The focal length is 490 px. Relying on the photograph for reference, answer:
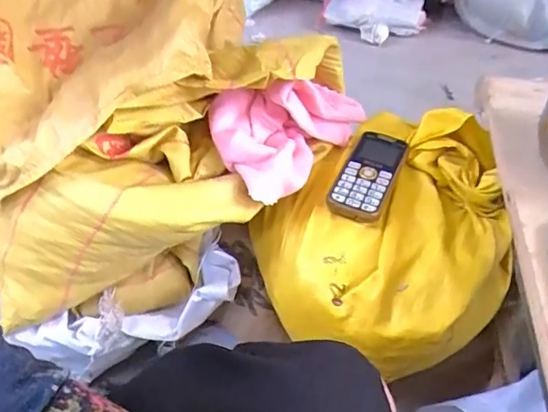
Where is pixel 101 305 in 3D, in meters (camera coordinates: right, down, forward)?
(-0.196, 0.113, 0.554)

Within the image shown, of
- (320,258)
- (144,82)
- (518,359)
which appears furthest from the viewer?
(518,359)

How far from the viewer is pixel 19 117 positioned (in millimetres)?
509

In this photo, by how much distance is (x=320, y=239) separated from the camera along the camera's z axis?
0.498 metres

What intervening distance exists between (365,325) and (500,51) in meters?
2.495

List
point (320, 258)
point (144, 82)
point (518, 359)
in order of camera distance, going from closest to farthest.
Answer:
point (144, 82) < point (320, 258) < point (518, 359)

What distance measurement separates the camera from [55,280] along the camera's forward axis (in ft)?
1.693

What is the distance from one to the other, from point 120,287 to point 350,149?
0.320m

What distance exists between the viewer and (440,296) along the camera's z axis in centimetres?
46.6

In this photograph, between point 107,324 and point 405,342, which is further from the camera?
point 107,324

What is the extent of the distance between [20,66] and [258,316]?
1.272 ft

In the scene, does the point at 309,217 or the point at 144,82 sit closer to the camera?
the point at 144,82

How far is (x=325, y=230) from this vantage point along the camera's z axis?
0.505 meters

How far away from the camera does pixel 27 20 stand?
1.856 ft

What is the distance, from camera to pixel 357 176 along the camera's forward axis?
530 millimetres

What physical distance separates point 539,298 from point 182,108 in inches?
14.77

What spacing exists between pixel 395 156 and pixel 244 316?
260mm

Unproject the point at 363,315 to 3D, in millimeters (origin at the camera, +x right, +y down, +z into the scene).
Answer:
(86, 105, 467)

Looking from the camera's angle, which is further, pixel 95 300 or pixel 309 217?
pixel 95 300

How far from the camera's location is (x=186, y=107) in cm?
51.4

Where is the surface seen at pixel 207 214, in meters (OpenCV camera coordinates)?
(-0.066, 0.009, 0.483)

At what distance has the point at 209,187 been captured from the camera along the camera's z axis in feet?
1.629

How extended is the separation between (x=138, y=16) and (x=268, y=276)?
0.345 meters
